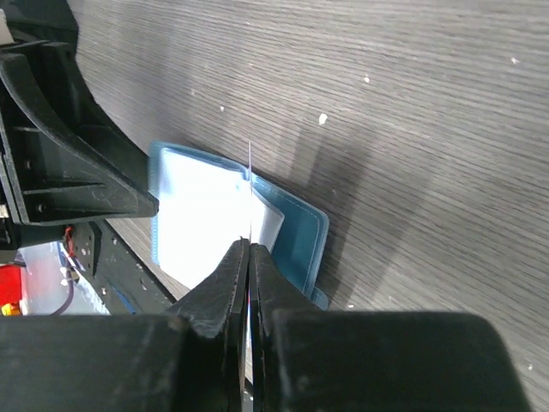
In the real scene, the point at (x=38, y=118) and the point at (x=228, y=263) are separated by 16.0 centimetres, point to point.
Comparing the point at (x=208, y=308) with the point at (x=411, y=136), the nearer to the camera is the point at (x=208, y=308).
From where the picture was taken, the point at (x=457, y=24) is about 14.1 centimetres away.
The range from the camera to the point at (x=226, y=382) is 5.8 centimetres.
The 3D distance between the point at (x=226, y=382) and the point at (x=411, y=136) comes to 13.3 centimetres.
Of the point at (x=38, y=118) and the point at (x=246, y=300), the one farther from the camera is the point at (x=38, y=118).
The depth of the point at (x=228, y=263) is 11.4 centimetres.
